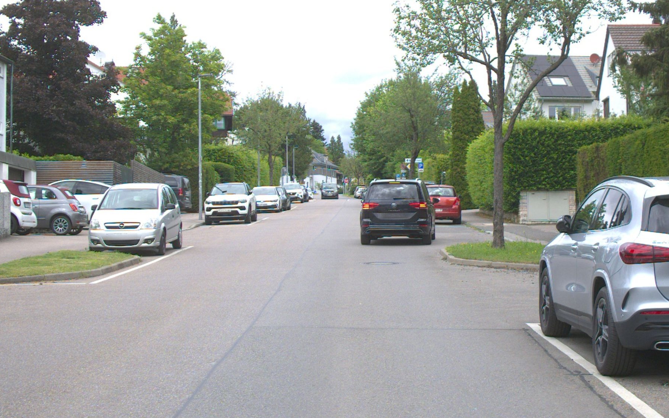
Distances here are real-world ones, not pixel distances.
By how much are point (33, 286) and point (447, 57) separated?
9997 mm

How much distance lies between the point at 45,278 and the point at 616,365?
13.0 m

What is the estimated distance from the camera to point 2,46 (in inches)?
2516

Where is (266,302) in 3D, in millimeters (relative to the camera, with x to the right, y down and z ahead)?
(-875, 1198, 16423)

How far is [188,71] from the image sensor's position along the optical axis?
2707 inches

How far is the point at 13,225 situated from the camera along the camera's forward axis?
111 feet

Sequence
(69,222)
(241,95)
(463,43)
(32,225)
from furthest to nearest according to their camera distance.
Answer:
(241,95) → (69,222) → (32,225) → (463,43)

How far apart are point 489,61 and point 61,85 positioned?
139 ft

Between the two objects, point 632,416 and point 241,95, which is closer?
point 632,416

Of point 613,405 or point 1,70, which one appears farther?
point 1,70

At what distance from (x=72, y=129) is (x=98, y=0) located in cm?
725

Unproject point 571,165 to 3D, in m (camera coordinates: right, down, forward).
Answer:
(8.63, -1.58, 46.32)

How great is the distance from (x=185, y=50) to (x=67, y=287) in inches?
1967

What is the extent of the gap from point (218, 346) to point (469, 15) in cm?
1413

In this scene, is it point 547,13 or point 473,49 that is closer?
point 547,13

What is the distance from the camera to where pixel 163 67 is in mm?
69346

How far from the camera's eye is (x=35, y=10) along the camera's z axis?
211 ft

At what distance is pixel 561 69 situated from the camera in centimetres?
2512

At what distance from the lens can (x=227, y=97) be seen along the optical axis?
70.5m

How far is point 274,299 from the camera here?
54.9ft

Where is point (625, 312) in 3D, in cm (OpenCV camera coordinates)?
(223, 79, 975)

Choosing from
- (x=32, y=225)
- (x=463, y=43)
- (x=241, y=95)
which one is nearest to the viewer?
(x=463, y=43)

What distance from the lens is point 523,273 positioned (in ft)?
70.4
